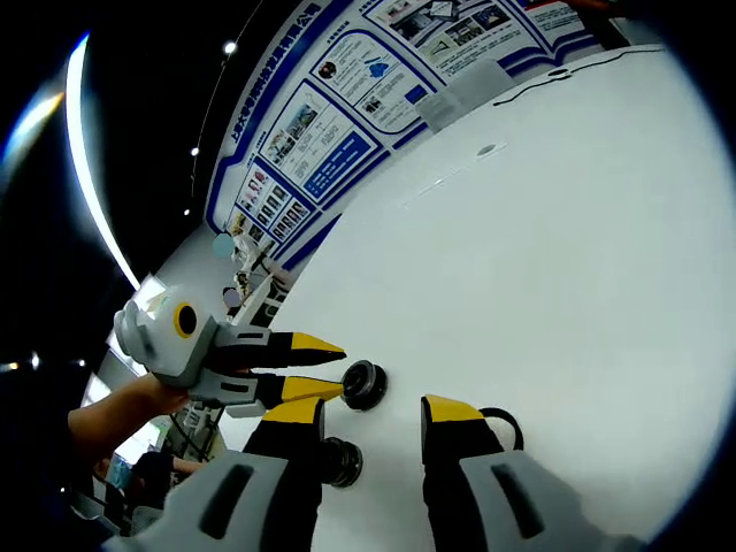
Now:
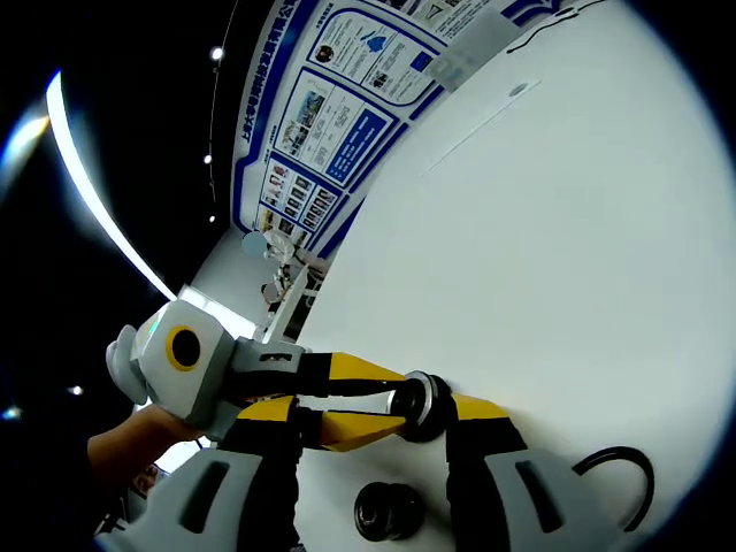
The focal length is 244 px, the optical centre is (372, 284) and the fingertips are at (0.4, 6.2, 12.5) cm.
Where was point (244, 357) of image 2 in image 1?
[224, 335]
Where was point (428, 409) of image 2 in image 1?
[370, 387]
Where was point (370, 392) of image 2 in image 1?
[320, 362]
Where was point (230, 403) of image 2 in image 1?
[213, 370]
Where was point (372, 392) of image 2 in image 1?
[321, 362]
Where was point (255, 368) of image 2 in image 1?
[234, 343]
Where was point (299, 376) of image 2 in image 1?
[269, 348]
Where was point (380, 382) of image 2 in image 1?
[326, 352]
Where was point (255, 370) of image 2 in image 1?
[234, 345]
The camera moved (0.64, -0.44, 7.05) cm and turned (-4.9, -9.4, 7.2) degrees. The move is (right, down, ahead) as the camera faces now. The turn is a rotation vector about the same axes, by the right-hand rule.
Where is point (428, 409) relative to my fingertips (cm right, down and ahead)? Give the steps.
Same point in image 1: (370, 387)
Lens distortion: too large to triangulate
Estimated depth: about 11.7 cm
Right of the camera: about 3.0 cm
Down from the camera: about 6.7 cm
From the fingertips = (right, down, depth) - fingertips = (3.0, 6.7, 11.7) - (0.4, 6.2, 12.5) = (2.6, 0.5, -0.8) cm
Between the fingers? maybe
